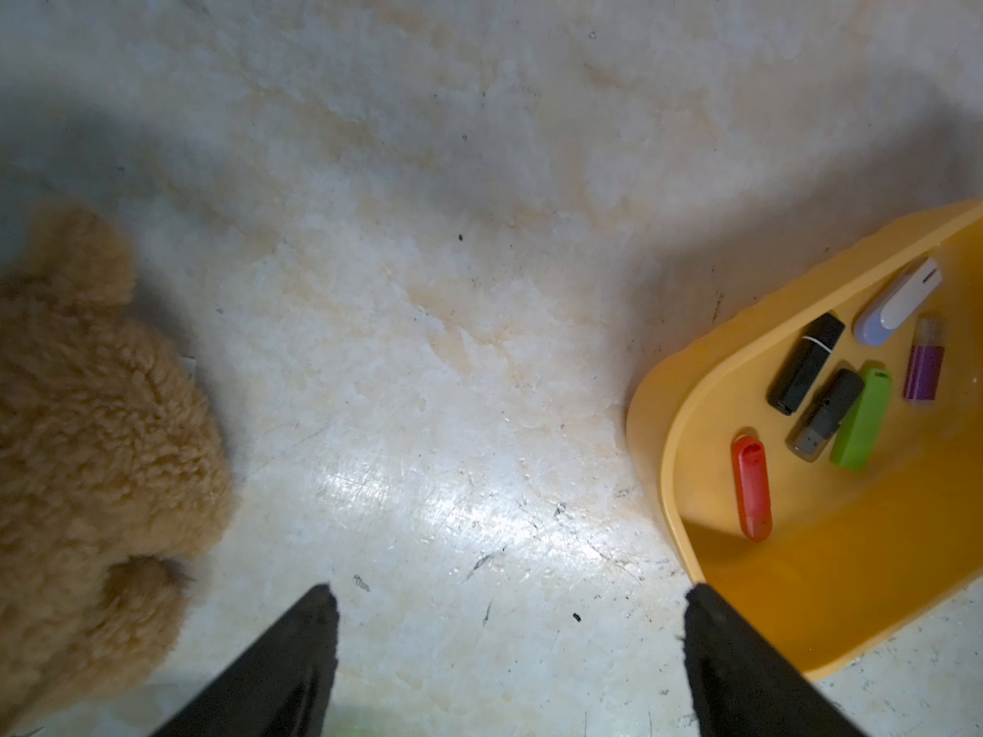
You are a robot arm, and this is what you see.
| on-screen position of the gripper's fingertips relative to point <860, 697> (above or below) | above |
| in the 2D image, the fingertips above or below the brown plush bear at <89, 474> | below |
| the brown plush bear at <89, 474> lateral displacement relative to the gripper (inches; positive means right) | -6 |
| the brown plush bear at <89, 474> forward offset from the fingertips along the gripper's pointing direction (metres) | 0.04 |
